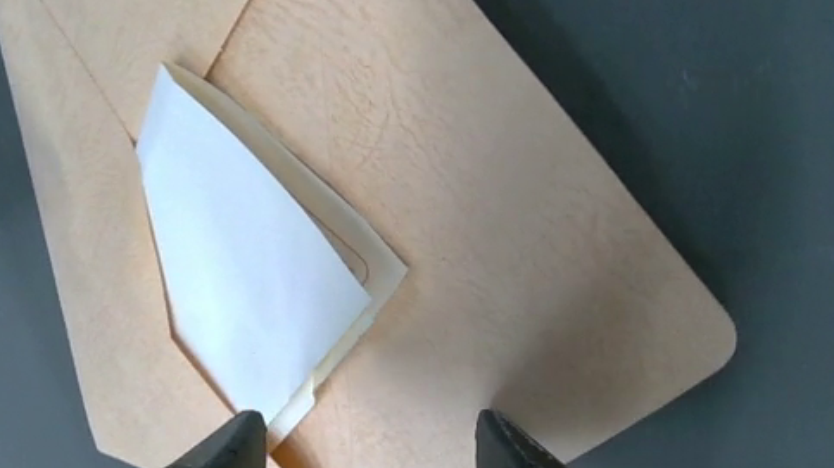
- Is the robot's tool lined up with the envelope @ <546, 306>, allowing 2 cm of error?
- No
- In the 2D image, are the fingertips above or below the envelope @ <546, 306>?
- Below
